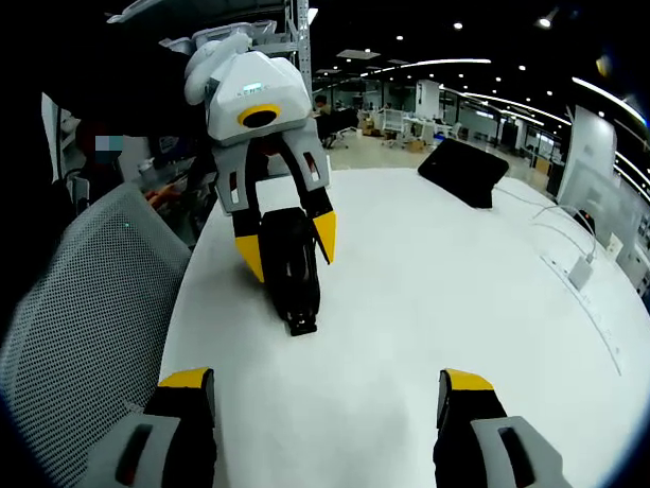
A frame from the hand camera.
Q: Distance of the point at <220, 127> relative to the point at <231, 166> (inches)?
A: Roughly 2 in
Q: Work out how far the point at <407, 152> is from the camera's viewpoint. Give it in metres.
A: Roughly 3.48 m
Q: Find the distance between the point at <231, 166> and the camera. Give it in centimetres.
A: Roughly 17 cm
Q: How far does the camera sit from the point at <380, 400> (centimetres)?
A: Roughly 14 cm
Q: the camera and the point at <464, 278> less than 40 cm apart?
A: Yes
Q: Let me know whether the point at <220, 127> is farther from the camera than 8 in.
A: No
